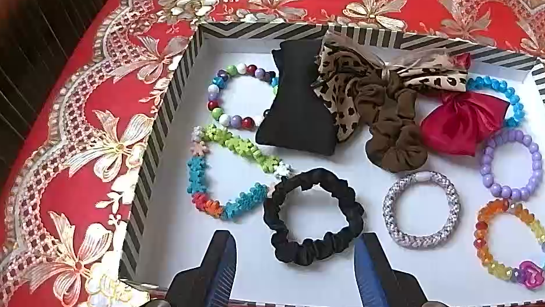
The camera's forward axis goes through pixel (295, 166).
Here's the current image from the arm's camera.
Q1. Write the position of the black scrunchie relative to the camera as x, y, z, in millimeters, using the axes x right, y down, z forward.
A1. 12, 57, 219

